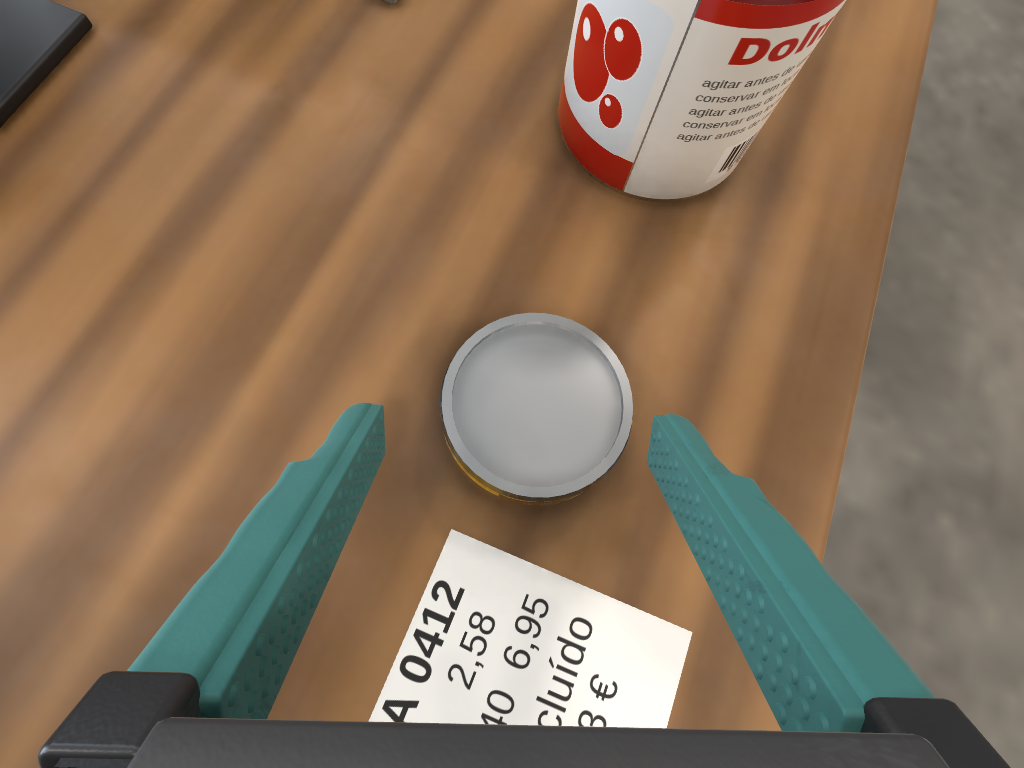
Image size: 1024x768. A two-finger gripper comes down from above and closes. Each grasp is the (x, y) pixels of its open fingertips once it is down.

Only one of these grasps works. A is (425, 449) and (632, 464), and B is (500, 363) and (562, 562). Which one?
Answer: A

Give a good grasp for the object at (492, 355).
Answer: [[436, 376], [630, 454]]

